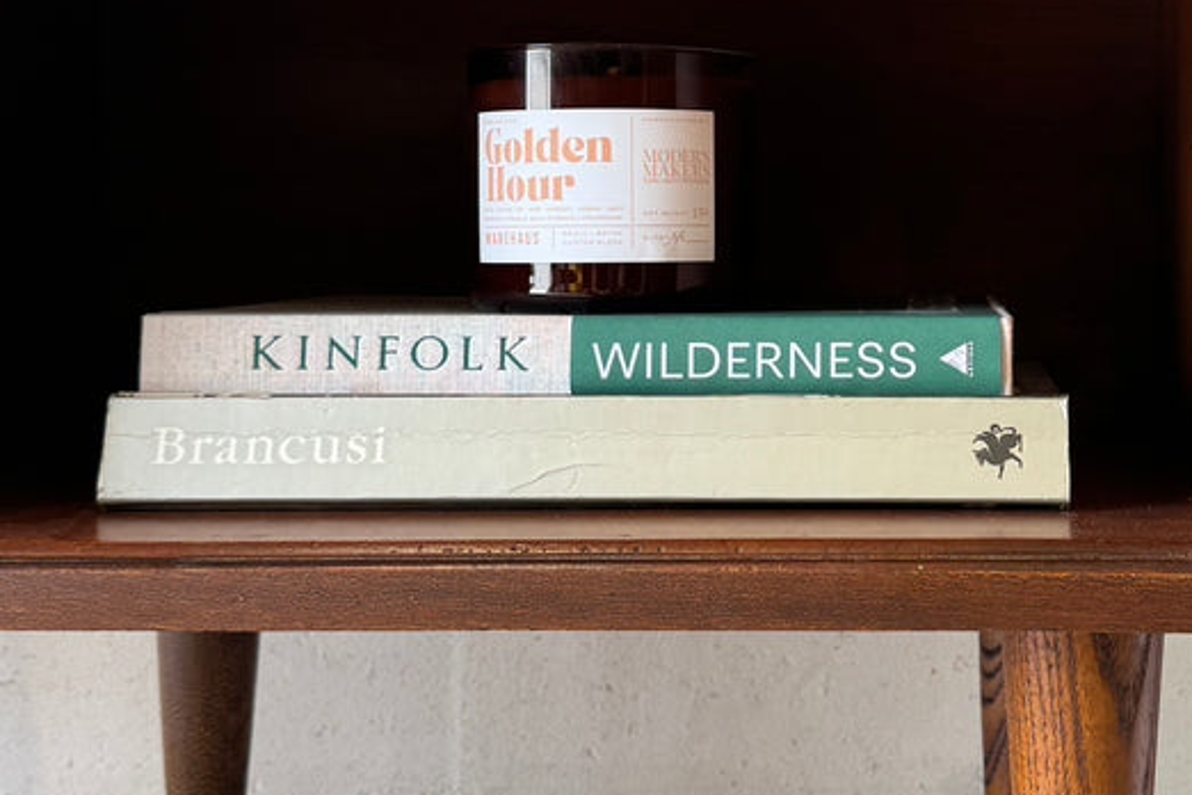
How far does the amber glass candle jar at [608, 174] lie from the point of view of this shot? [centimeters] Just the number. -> 79
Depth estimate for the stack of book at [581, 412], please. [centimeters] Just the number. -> 75
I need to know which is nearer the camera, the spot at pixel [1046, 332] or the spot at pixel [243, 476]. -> spot at pixel [243, 476]
